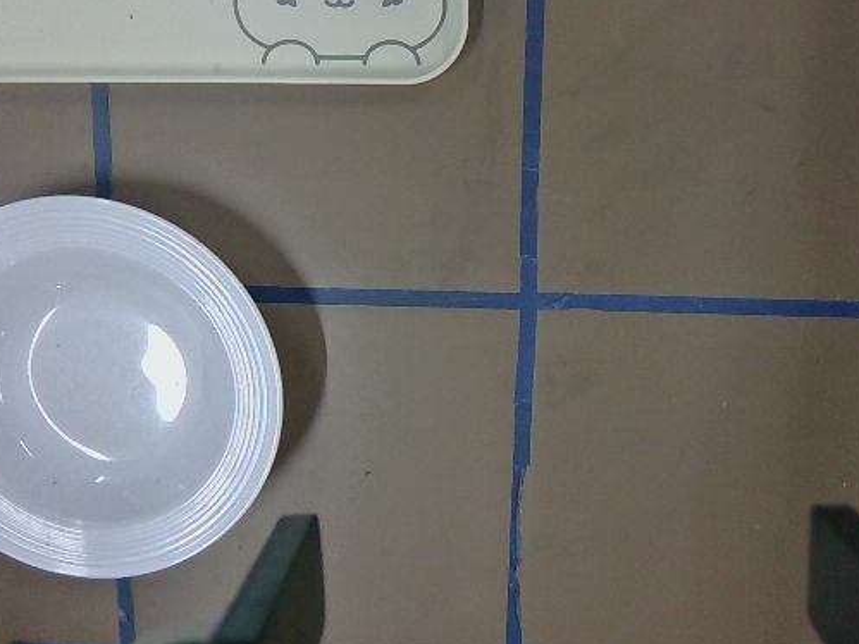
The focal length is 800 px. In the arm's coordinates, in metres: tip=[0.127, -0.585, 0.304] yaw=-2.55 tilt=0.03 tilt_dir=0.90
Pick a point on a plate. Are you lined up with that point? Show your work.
Plate: pixel (116, 395)
Where the gripper would land: (536, 286)
Gap right in the image ~ -0.251 m
Gap up in the image ~ -0.064 m
Image right, in the arm's axes = (cos(yaw), sin(yaw)) = (cos(-2.55), sin(-2.55)) = (-0.830, -0.558)
Image up, in the arm's axes = (-sin(yaw), cos(yaw)) = (0.558, -0.830)
Move = gap right * image right + gap up * image up = -0.251 * (-0.830, -0.558) + (-0.064) * (0.558, -0.830) = (0.173, 0.193) m
Goal = tip + move = (0.127, -0.585) + (0.173, 0.193) = (0.300, -0.392) m
Length of the move = sqrt(0.173**2 + 0.193**2) = 0.259 m
Lined up (within 0.02 m)? 0.259 >= 0.02, so no
